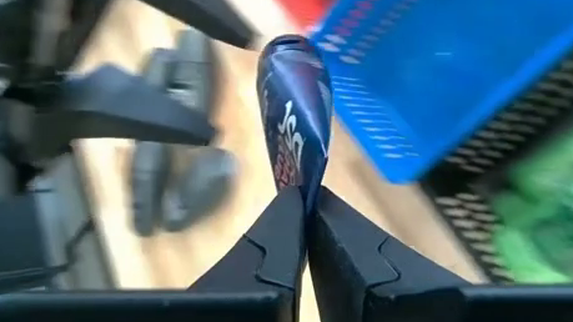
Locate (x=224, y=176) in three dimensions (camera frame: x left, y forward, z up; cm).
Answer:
(5.2, 34.1, -1.3)

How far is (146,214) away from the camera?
1.346 ft

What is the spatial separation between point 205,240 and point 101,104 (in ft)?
0.794

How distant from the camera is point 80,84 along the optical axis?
0.174 meters

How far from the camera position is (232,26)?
143mm

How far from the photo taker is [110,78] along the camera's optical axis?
18.5 cm

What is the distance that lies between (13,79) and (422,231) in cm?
23.8

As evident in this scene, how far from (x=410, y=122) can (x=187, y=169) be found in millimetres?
190

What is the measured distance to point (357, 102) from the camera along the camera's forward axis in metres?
0.266

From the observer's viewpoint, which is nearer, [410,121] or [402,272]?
[402,272]

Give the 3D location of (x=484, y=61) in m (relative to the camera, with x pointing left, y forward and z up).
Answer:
(-0.121, 0.248, 0.060)

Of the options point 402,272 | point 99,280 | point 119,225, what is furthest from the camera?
point 99,280

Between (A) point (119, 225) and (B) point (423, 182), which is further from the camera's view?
(A) point (119, 225)

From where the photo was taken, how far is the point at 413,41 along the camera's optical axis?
27.5 cm

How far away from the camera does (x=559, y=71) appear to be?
19.7 centimetres

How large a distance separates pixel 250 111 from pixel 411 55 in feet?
0.498

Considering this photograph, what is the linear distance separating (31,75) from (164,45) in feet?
1.037

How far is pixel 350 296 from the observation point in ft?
0.229

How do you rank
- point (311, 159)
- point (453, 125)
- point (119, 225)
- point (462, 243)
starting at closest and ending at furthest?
point (311, 159) → point (462, 243) → point (453, 125) → point (119, 225)

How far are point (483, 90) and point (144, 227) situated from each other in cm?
33.5

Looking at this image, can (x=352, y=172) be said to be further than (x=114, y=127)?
Yes

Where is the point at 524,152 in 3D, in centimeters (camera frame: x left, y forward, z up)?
(-13.2, 22.8, 0.5)

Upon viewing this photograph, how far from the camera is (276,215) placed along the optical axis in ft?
0.282
